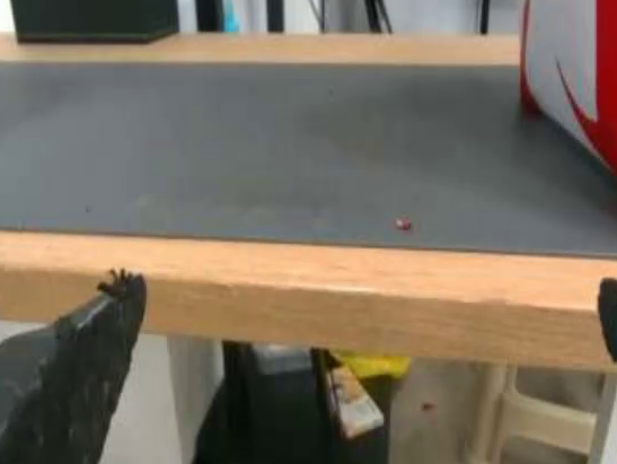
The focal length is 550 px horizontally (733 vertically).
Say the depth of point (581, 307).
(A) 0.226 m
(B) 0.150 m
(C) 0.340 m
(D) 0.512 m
(A)

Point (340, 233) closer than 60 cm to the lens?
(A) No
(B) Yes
(B)

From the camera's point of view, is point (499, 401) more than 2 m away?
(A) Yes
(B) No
(B)

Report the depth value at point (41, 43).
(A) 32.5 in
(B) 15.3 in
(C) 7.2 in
(A)

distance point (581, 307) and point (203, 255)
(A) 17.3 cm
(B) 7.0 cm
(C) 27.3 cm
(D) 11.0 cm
(A)

